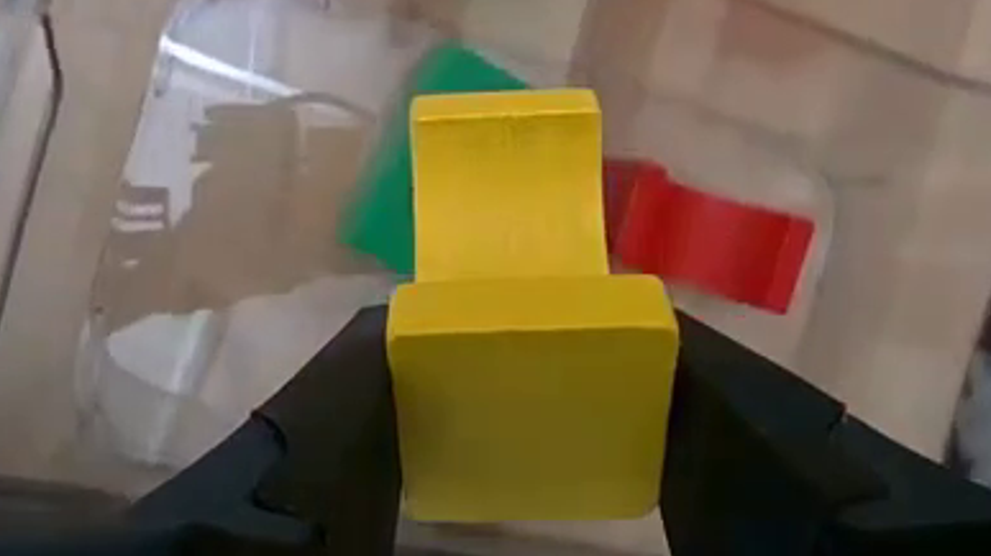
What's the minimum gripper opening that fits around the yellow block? About 0.029 meters.
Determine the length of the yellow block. About 0.049 meters.
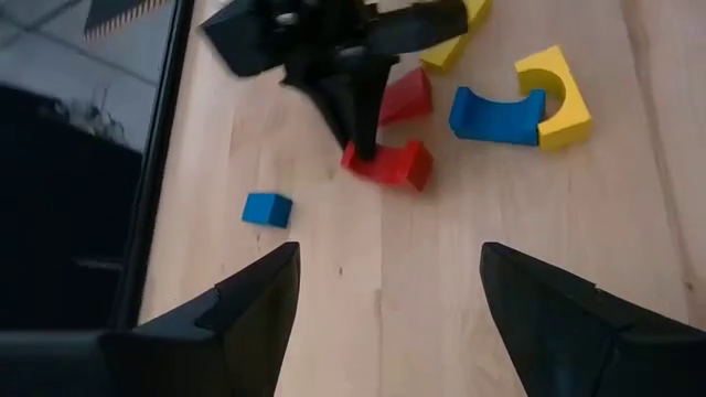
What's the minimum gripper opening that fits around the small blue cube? About 0.030 meters.
